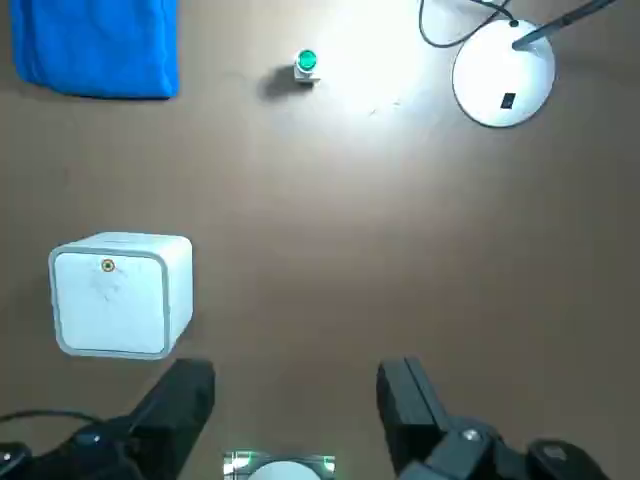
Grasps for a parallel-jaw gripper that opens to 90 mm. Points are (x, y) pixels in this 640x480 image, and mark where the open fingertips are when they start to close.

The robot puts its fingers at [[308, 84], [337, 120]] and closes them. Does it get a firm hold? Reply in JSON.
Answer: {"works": false, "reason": "finger_hits_object"}

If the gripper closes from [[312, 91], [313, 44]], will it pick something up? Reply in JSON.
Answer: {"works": true}

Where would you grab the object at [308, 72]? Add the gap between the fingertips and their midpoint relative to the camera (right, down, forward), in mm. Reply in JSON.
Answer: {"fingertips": [[307, 48], [308, 87]], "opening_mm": 47, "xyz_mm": [-19, -225, 491]}

